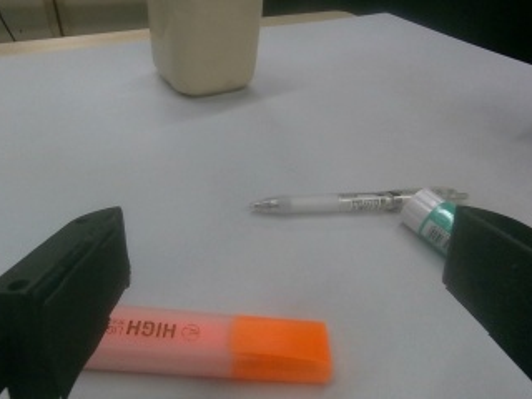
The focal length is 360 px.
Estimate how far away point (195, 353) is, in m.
0.141
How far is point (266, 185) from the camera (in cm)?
24.3
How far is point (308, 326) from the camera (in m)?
0.154
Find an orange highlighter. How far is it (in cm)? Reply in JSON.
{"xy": [195, 344], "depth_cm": 14.2}
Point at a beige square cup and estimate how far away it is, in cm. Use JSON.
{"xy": [203, 29], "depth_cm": 28.6}
